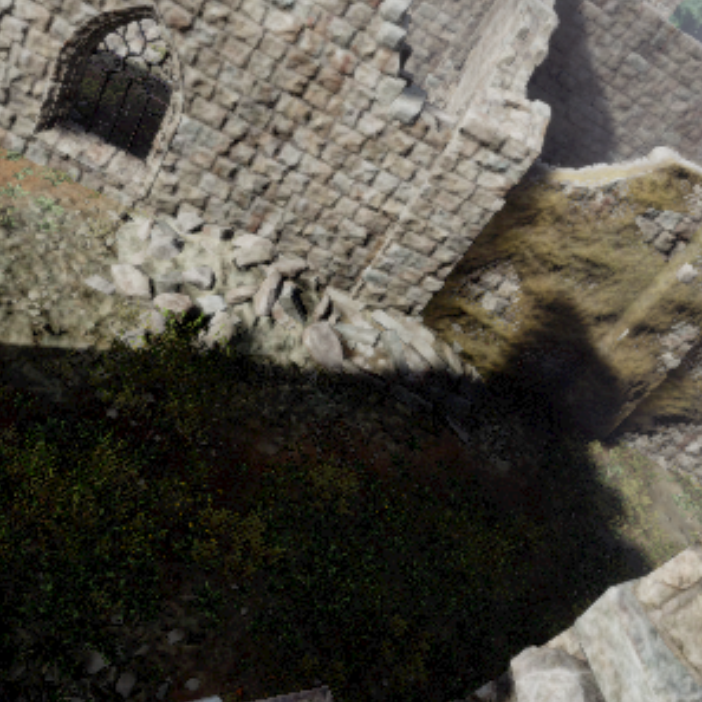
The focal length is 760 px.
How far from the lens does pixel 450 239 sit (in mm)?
13270

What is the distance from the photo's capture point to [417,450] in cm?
1346

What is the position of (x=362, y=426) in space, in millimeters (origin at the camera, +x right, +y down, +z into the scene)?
(296, 1164, 13266)

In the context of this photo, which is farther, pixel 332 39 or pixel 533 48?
pixel 533 48

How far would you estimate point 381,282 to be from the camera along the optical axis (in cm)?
1423

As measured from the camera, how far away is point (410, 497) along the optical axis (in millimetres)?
12683

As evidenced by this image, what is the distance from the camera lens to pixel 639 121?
68.5ft

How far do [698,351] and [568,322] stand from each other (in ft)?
8.89

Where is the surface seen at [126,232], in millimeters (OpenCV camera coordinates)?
(-3779, -2161, 13998)

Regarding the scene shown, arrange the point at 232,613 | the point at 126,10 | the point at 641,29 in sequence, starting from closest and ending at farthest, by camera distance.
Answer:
1. the point at 232,613
2. the point at 126,10
3. the point at 641,29

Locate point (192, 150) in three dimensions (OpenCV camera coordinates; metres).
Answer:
(-2.68, -3.54, 13.48)

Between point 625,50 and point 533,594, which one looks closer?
point 533,594

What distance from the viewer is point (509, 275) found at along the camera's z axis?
1385 cm

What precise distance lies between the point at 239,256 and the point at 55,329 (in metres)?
3.10

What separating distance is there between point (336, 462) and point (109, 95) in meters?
9.54

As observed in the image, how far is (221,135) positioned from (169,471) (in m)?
5.55

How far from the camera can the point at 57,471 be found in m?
10.6

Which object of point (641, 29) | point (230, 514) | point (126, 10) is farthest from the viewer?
point (641, 29)

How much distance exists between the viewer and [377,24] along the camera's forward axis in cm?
1124

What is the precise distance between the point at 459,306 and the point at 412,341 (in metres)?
1.11

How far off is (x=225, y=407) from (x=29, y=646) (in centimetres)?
400

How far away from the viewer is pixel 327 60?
11822mm

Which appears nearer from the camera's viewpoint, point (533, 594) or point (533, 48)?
point (533, 594)
